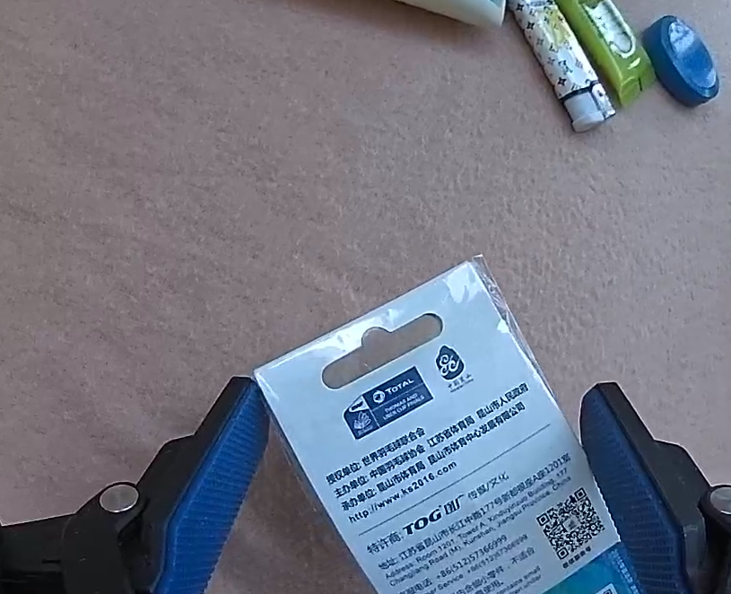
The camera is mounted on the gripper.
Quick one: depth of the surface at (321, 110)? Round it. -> Somewhere near 16 centimetres.
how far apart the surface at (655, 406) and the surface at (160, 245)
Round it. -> They're about 18 centimetres apart.
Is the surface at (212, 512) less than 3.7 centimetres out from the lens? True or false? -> false
